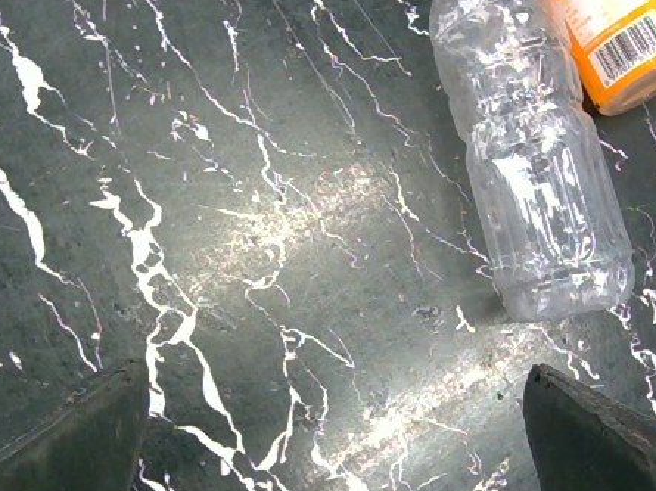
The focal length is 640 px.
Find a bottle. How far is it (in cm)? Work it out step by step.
Pixel: (552, 227)
Edges: (466, 140), (583, 109)
Size in the image = √((583 − 466)² + (140 − 109)²) = 121 px
Physical size ≈ 5.5 cm
Depth = focal length × physical size ÷ size in the image = 640 × 5.5 ÷ 121 = 29.1 cm
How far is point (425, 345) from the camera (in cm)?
32.8
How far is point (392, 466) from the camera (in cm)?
32.0
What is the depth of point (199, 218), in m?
0.314
